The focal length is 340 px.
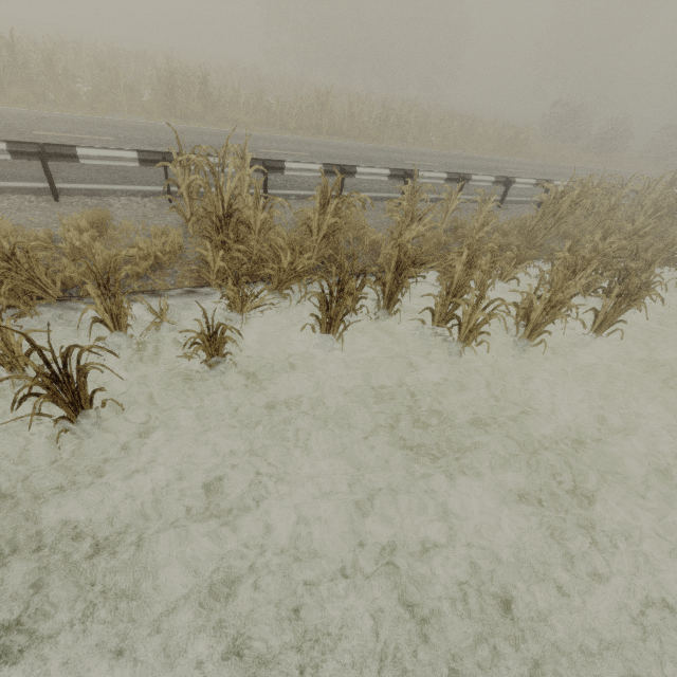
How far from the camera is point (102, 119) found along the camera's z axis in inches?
448

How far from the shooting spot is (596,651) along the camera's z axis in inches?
121

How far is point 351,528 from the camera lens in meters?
3.56

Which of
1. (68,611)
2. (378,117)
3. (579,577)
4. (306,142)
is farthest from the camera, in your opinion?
(378,117)

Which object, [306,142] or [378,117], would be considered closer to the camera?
[306,142]

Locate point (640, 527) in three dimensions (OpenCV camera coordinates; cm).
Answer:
(366, 229, 410)

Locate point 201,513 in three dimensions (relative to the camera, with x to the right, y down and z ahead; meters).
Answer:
(-1.39, 1.78, 3.44)

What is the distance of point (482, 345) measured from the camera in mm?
6516

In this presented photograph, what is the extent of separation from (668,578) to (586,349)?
13.3ft

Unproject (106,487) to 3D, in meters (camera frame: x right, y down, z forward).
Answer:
(-2.39, 1.53, 3.49)

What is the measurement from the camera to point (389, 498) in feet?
12.7

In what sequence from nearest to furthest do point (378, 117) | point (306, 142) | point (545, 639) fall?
point (545, 639) < point (306, 142) < point (378, 117)

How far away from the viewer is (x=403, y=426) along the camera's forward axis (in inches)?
185

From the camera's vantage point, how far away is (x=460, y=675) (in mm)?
2809

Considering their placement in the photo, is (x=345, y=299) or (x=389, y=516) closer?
(x=389, y=516)

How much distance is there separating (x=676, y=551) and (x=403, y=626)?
349cm

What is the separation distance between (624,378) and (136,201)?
10328 mm

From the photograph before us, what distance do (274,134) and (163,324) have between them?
12.4 metres

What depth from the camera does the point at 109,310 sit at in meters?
4.10

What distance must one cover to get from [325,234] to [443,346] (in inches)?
116
